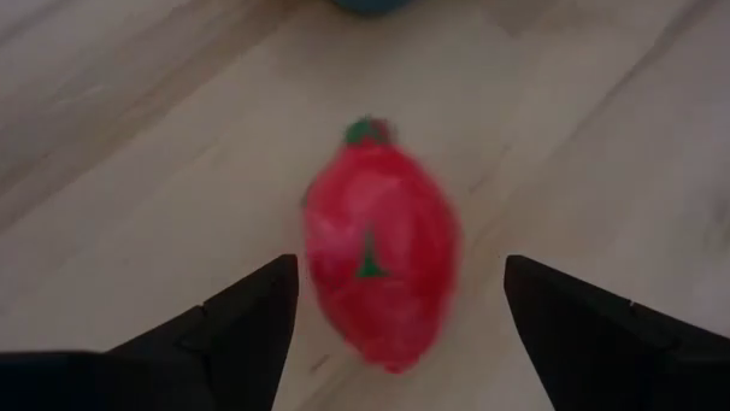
**Question:** I'd like the distance from the camera to the spot at [412, 35].
**Answer:** 15.7 cm

**Question:** camera-to-spot at [612, 251] minus camera-to-spot at [35, 326]?
**Answer:** 4.7 cm

**Question:** Checking: how far is the spot at [390, 394] from my camera right now?
**Answer:** 14.1 cm

**Question:** Say whether the spot at [89, 62] is located less than 32 cm from the camera that shot this. Write 1 for yes and 0 for no.
**Answer:** 1

